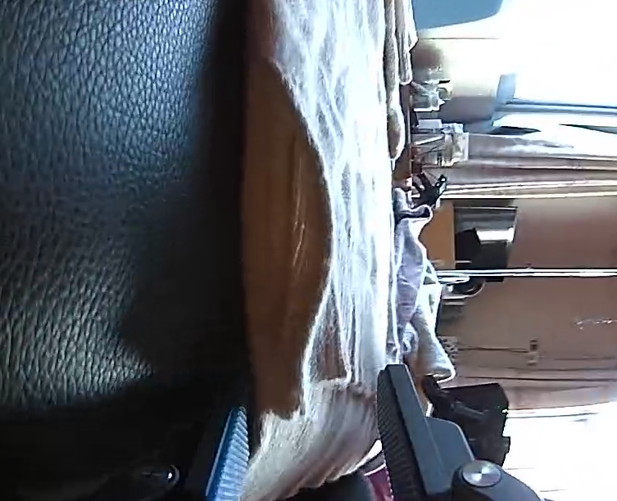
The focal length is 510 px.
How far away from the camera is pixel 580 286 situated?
3267 millimetres

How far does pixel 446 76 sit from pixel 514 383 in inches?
94.49

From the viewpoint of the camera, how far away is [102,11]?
0.08 metres

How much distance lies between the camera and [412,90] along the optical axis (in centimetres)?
176.4

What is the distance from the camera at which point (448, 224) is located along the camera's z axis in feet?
9.31

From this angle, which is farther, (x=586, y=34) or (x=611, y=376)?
(x=611, y=376)

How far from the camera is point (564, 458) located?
10.390ft

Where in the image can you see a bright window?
(612, 32)

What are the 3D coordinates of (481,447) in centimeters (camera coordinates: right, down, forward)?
(16.1, 18.5, 42.6)

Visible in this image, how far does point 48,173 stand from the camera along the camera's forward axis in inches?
2.81

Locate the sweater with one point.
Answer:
[325,81]

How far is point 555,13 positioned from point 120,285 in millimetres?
1890

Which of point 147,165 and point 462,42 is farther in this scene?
point 462,42

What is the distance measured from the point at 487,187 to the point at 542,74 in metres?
0.60

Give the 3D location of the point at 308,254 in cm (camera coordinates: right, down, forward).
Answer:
(0.0, 0.1, 13.1)

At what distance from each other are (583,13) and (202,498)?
1.95 m

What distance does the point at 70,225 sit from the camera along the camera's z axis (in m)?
0.08

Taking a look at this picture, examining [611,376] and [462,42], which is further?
[611,376]

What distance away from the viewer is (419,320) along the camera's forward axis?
0.94 m
